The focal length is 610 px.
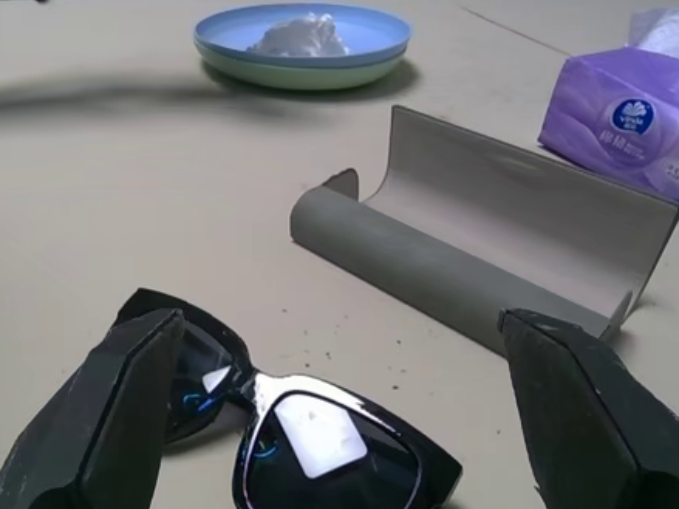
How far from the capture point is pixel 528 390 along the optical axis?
0.369 ft

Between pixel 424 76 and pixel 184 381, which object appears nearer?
pixel 184 381

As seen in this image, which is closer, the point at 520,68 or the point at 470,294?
the point at 470,294

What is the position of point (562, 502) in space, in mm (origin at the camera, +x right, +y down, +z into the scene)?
(34, 38, 96)

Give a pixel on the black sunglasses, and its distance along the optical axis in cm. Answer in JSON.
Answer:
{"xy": [302, 446], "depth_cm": 18.6}

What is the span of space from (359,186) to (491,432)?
0.18 meters

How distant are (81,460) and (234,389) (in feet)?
0.43

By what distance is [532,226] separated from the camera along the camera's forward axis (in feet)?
1.03

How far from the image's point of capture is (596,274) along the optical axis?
0.30 meters

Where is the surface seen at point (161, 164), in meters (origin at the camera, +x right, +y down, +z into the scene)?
(-0.107, -0.054, 0.360)

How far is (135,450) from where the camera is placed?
92mm

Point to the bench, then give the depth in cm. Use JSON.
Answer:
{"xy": [70, 187], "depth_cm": 32.5}

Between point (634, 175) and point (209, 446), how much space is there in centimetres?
31.2

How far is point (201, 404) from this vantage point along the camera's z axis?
199 mm

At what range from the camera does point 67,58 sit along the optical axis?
49.8 centimetres

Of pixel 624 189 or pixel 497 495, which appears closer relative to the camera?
pixel 497 495

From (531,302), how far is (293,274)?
0.10 metres

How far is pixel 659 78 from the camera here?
1.265ft

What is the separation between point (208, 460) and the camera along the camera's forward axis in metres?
0.19
